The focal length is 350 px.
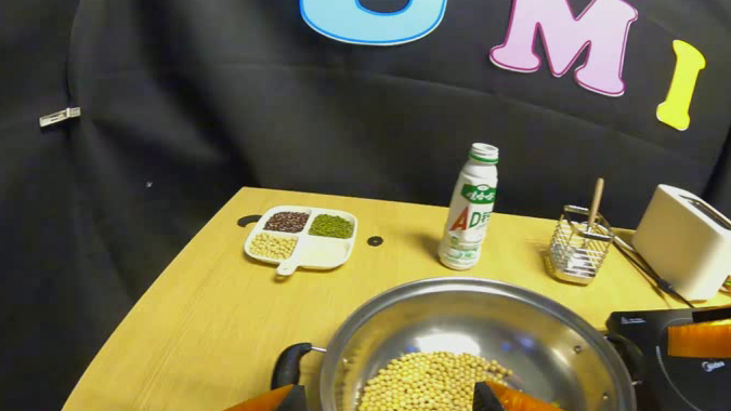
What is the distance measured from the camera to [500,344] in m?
0.335

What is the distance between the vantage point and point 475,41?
0.620 metres

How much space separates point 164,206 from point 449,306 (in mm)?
689

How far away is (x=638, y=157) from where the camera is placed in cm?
68.0

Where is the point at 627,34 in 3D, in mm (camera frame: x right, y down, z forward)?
(609, -492, 550)

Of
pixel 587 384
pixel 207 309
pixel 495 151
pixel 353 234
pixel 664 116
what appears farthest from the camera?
pixel 664 116

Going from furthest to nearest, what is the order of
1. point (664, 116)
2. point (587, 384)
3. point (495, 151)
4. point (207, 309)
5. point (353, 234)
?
point (664, 116) > point (353, 234) > point (495, 151) > point (207, 309) > point (587, 384)

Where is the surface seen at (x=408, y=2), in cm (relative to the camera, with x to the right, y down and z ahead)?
(7.7, -46.3, 57.8)

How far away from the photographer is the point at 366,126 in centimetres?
70.6

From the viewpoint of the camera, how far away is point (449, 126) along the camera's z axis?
27.97 inches

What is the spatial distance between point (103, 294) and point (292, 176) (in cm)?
63.0

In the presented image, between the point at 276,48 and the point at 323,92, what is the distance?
0.477 feet

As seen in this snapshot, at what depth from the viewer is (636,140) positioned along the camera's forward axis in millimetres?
663

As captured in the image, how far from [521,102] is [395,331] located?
0.620 m

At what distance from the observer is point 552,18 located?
573 mm

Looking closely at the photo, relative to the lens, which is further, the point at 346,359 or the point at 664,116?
the point at 664,116

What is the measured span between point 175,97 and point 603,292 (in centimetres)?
91.7

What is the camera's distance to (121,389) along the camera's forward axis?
0.782 ft

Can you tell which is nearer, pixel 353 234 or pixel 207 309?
pixel 207 309

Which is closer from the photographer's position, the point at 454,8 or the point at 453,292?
the point at 453,292

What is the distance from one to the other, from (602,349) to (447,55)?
644 mm

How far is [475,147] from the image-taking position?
1.470 ft

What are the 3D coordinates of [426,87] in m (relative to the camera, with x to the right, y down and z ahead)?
(0.121, -0.280, 0.672)
